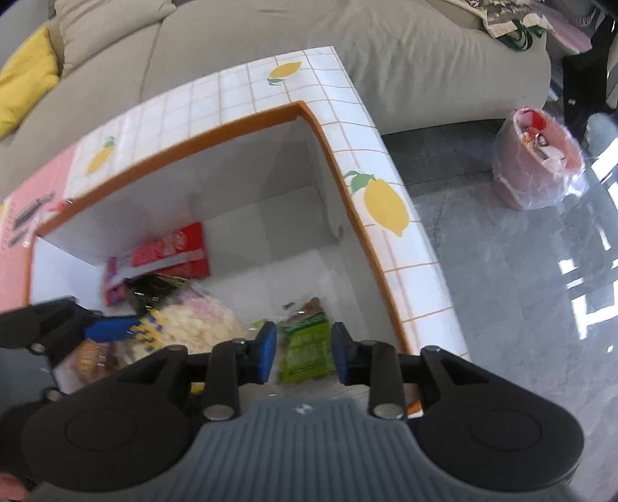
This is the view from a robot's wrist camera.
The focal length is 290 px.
<question>Give the pixel coordinates of a green snack packet.</question>
<answer>(305, 348)</answer>
<question>From this vantage point, how far off is the plastic bag located at (541, 170)? I need it in cm.</question>
<answer>About 44.8 cm.</answer>
<question>Could you estimate how far the surface at (213, 151) is from the camera? I need it in cm.</question>
<answer>About 20.1 cm.</answer>
<question>In the actual world, the surface at (226, 135) is how far from the beige sofa located at (348, 39)? I need it in cm.</question>
<answer>About 40.1 cm.</answer>
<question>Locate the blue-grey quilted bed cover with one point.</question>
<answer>I can't spot any blue-grey quilted bed cover.</answer>
